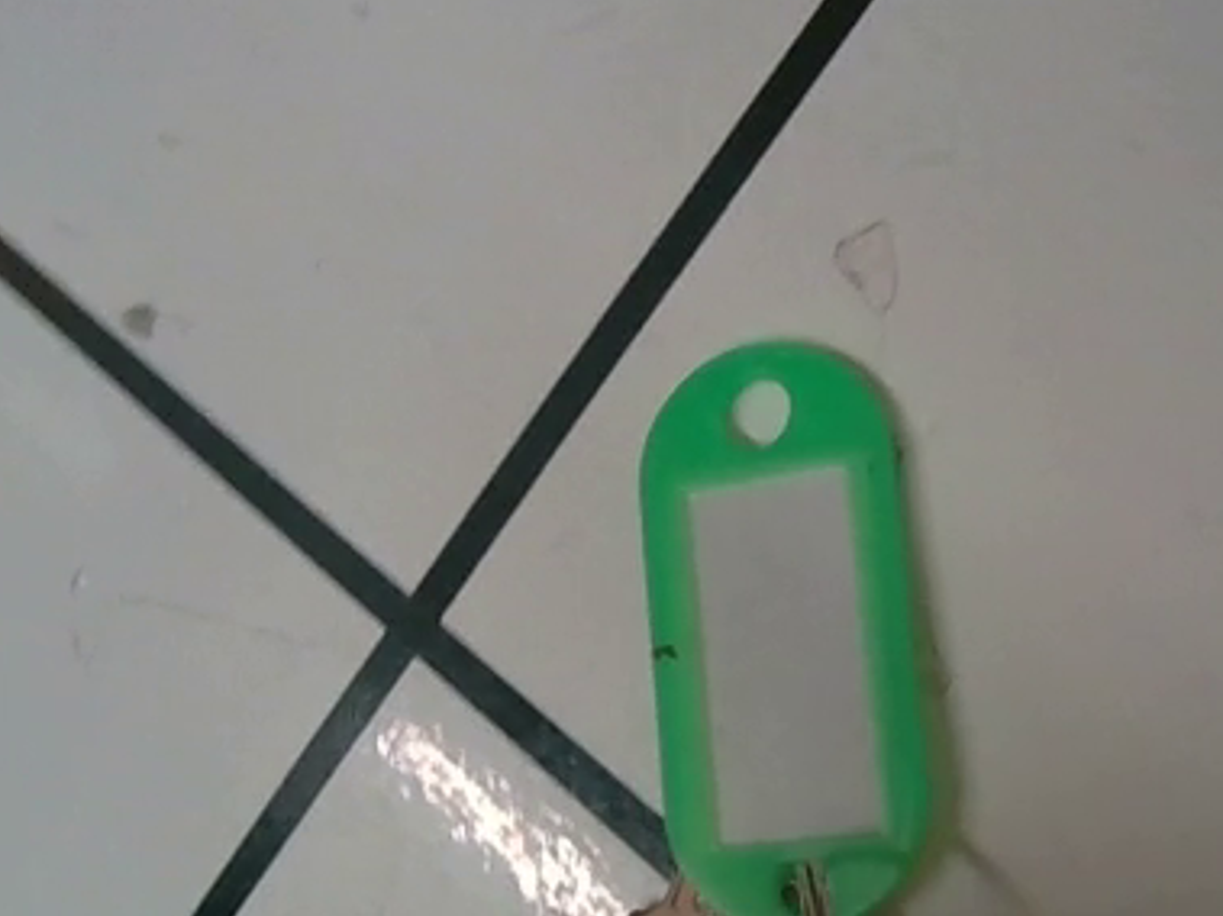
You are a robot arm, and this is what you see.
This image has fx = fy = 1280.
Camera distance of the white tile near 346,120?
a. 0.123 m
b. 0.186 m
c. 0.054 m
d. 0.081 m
a.

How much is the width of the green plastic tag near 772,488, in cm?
2.3 cm

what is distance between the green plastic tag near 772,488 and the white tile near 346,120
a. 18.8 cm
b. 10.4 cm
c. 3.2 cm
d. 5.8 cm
d.

